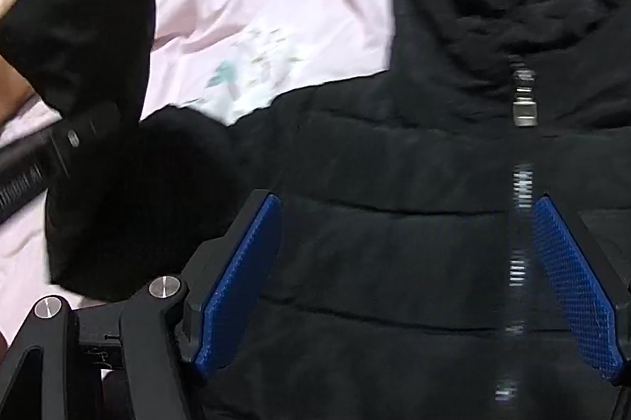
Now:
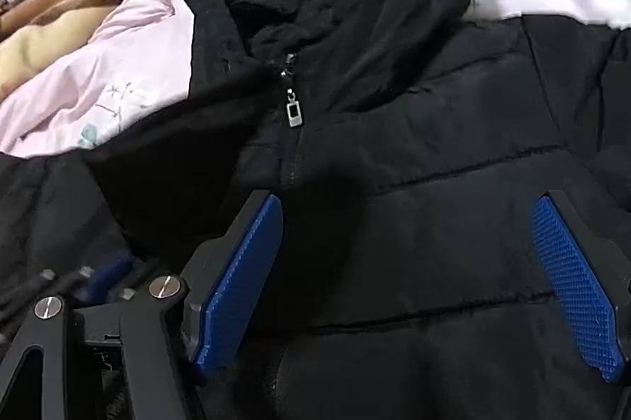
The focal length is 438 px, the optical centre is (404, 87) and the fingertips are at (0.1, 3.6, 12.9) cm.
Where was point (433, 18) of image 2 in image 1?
out of view
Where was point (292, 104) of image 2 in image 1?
[521, 103]
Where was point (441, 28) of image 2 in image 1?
out of view
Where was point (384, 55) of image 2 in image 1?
[628, 82]
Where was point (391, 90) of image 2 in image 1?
[628, 116]
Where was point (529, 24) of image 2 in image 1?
out of view
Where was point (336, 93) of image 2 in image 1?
[573, 105]
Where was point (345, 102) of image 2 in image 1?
[580, 116]
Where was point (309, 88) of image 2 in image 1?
[543, 92]
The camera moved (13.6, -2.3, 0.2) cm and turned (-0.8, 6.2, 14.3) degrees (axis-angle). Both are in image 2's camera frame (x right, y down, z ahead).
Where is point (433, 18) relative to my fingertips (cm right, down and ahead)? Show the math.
Match in image 1: out of view, so can't triangulate
Estimated depth ~ 29.7 cm
Right of the camera = (x - centre x) * depth / focal length = (433 - 404) * 29.7 / 438 = 2.0 cm
Down from the camera = (y - centre y) * depth / focal length = (18 - 87) * 29.7 / 438 = -4.7 cm
From the fingertips = (right, down, depth) - fingertips = (2.0, -4.7, 29.7) - (0.1, 3.6, 12.9) = (1.9, -8.3, 16.8) cm
Between the fingers? no
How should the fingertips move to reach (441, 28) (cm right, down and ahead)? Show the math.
Match in image 1: out of view, so can't triangulate
Estimated depth ~ 30.3 cm
Right of the camera = (x - centre x) * depth / focal length = (441 - 404) * 30.3 / 438 = 2.6 cm
Down from the camera = (y - centre y) * depth / focal length = (28 - 87) * 30.3 / 438 = -4.1 cm
From the fingertips = (right, down, depth) - fingertips = (2.6, -4.1, 30.3) - (0.1, 3.6, 12.9) = (2.5, -7.7, 17.4) cm
Between the fingers? no
